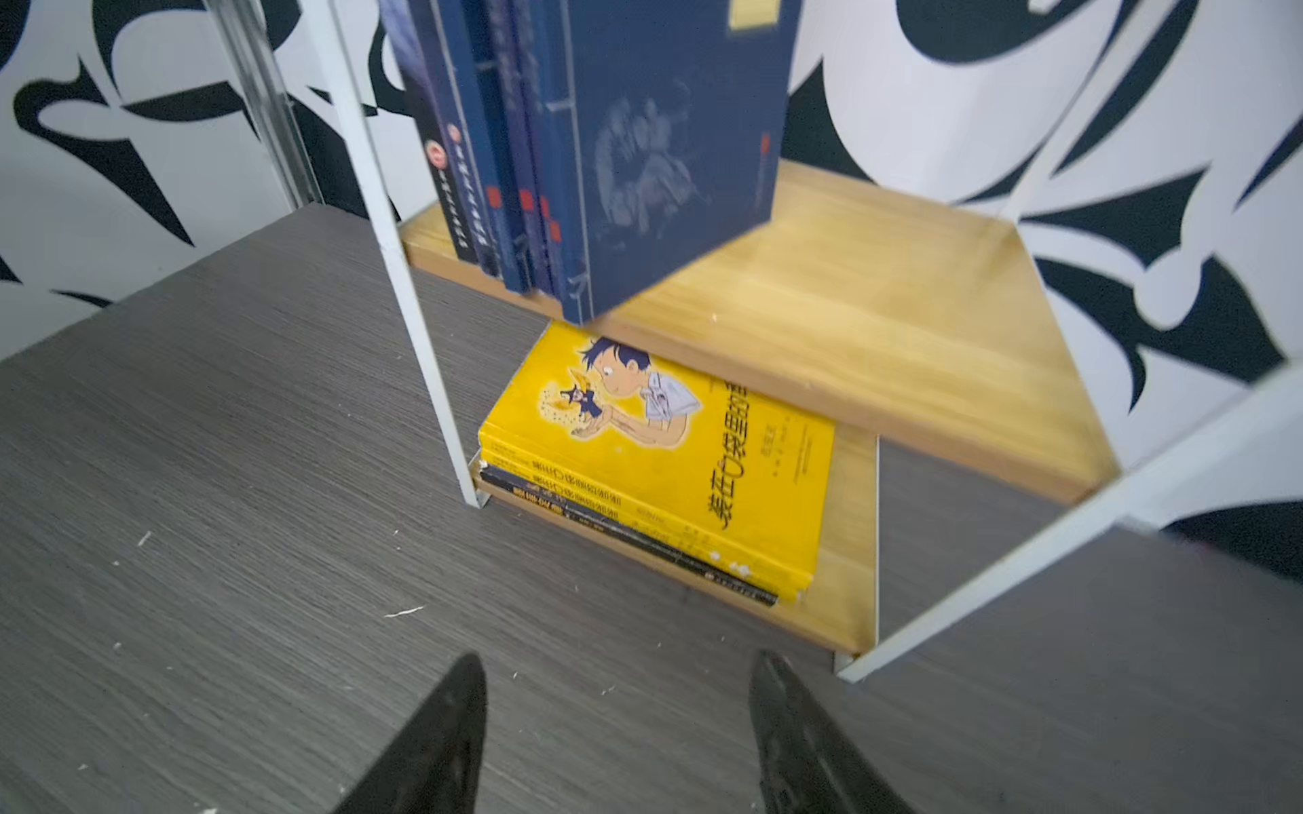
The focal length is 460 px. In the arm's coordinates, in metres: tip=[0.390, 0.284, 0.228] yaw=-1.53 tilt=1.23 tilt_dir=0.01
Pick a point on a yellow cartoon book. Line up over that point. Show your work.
Yellow cartoon book: pixel (694, 459)
Going straight down, the gripper lands at: (591, 800)
Offset right in the image ≈ 0.056 m
Offset up in the image ≈ 0.149 m
Image right, in the arm's axes = (cos(yaw), sin(yaw)) = (cos(-1.53), sin(-1.53)) = (0.041, -0.999)
Image up, in the arm's axes = (-sin(yaw), cos(yaw)) = (0.999, 0.041)
Move = offset right × image right + offset up × image up = 0.056 × (0.041, -0.999) + 0.149 × (0.999, 0.041) = (0.151, -0.050) m
New position = tip + move = (0.390, 0.284) + (0.151, -0.050) = (0.541, 0.234) m
Distance to move = √(0.151² + (-0.050)²) = 0.159 m
Lined up before moving (within 0.02 m)? 0.159 ≥ 0.02, so no
